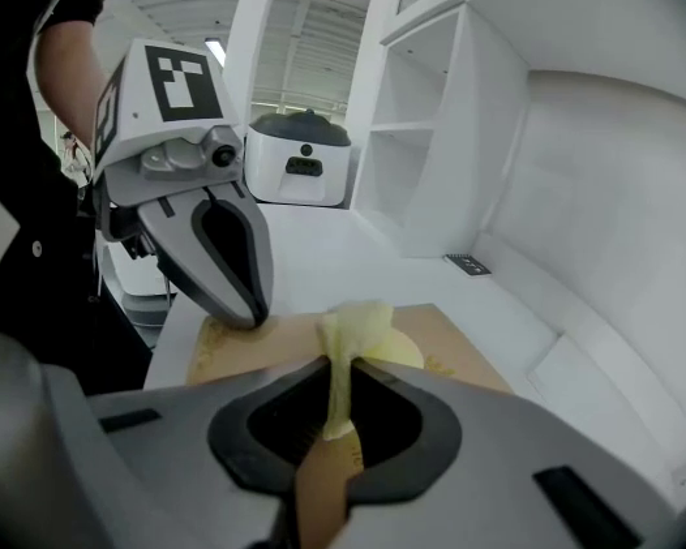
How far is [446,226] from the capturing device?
38.7cm

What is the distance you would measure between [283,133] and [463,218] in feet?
2.547

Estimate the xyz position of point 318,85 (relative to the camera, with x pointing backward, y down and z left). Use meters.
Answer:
(-3.255, -4.182, 0.527)

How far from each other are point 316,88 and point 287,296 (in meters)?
5.171

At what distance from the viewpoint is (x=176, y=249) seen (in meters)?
0.091

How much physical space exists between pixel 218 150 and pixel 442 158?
350 mm

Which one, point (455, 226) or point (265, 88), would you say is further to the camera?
point (265, 88)

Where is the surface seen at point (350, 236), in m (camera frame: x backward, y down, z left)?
(-0.435, -0.085, -0.016)

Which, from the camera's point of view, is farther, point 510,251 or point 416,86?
point 416,86

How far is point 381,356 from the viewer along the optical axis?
107 mm

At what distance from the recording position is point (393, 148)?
1.609 feet

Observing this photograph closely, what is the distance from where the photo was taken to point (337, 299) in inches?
10.08

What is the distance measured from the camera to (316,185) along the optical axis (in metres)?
0.886

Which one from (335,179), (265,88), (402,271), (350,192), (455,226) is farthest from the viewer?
(265,88)

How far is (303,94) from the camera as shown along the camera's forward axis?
3.337 meters

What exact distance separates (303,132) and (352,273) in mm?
762

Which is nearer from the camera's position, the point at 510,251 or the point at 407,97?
the point at 510,251

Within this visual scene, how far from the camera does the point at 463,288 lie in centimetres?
33.4

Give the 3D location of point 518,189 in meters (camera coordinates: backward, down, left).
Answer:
(-0.346, -0.193, -0.413)

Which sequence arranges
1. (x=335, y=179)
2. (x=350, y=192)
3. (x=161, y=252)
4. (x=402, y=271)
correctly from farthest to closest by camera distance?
(x=350, y=192)
(x=335, y=179)
(x=402, y=271)
(x=161, y=252)

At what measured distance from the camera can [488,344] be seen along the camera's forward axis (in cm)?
22.5

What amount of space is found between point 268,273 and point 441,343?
155 millimetres

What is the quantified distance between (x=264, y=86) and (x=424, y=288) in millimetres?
5147
